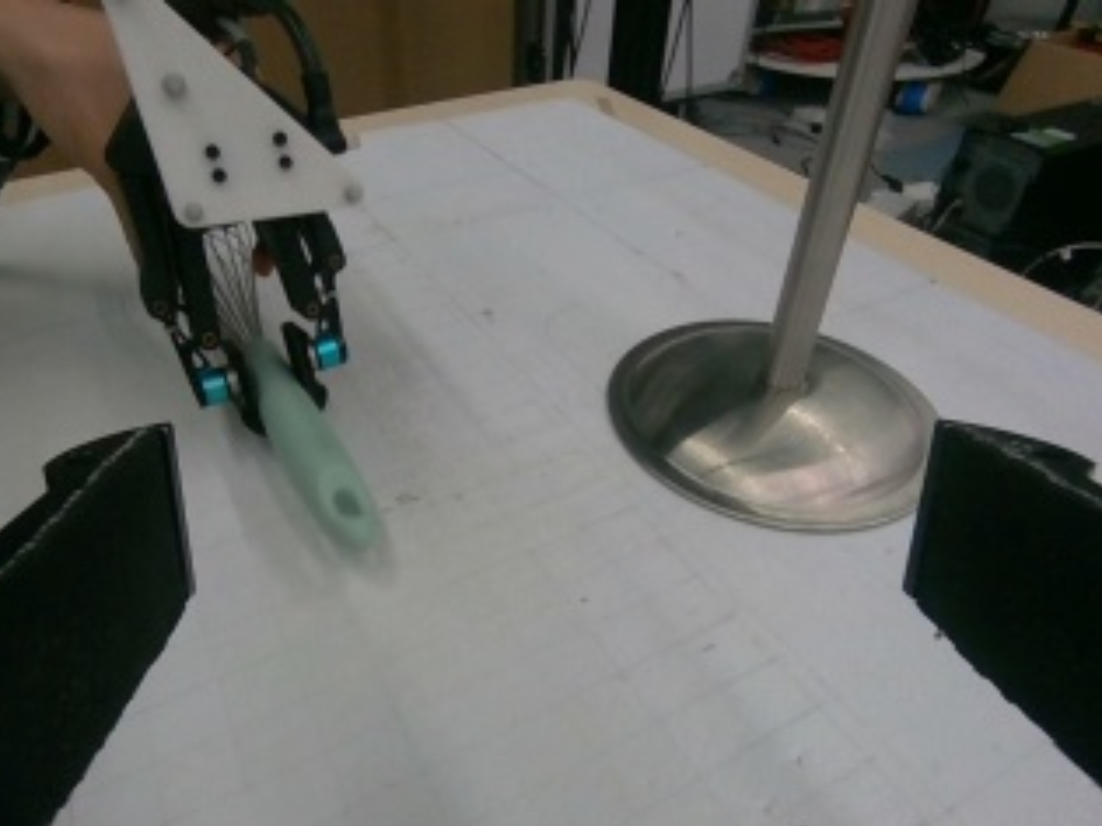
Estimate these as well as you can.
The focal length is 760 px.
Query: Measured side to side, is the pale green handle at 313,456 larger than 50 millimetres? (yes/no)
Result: no
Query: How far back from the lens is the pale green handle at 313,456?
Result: 0.292 metres
